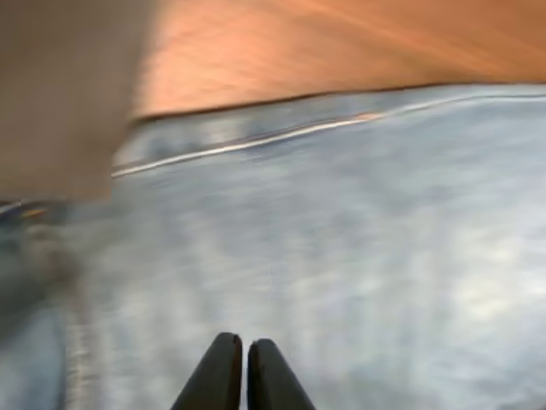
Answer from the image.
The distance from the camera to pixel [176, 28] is 164 mm.
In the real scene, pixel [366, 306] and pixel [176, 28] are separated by 163 mm, point to point.
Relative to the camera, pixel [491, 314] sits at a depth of 288 mm.
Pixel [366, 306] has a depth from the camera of 241 mm.
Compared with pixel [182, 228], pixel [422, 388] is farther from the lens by 92 mm.
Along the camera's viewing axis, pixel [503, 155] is 256 mm out.
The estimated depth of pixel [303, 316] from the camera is 224 mm.
